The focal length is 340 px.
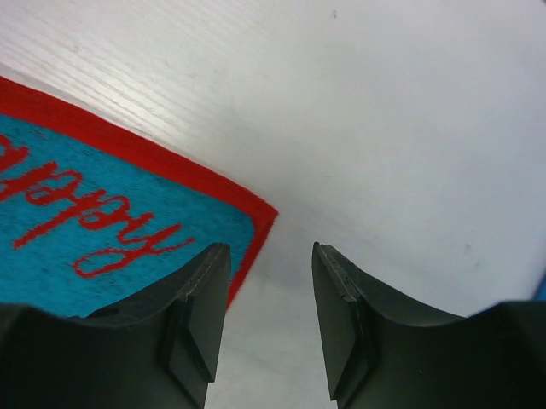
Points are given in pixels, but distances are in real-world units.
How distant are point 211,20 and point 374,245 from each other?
0.544 ft

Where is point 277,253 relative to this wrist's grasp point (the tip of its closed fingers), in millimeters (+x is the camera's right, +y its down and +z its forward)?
(7, 12, 56)

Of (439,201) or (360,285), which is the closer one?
(360,285)

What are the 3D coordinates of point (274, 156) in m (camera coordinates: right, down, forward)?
(0.002, -0.027, 0.196)

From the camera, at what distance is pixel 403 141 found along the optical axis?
214 millimetres

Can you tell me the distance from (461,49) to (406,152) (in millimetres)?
76

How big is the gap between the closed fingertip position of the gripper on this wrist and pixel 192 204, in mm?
60

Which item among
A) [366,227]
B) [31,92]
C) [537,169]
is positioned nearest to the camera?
[31,92]

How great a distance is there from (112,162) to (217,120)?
0.060 meters

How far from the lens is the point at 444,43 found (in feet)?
0.692

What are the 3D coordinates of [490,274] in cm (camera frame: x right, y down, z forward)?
(16.4, 5.4, 24.9)

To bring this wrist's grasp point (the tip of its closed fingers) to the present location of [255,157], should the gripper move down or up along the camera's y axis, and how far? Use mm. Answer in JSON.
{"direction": "up", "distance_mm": 45}

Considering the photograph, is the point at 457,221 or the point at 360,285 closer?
the point at 360,285

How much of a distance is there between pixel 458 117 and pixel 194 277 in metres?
0.207

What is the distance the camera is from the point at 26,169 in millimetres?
166

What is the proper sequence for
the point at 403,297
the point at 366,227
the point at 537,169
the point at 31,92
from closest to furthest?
the point at 403,297, the point at 31,92, the point at 366,227, the point at 537,169

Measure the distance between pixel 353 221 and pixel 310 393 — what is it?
0.122m

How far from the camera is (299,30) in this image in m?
0.188

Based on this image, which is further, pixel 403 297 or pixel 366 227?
pixel 366 227

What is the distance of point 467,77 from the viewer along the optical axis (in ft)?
0.716

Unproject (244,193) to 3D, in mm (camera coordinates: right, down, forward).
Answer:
(-15, -5, 194)

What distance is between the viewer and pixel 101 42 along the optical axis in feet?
0.544

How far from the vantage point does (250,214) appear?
0.197 m

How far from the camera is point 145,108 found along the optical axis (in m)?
0.175

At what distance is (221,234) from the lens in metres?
0.195

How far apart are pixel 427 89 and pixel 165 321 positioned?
213mm

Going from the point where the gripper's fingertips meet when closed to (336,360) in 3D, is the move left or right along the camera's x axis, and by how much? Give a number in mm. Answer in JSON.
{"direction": "right", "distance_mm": 22}
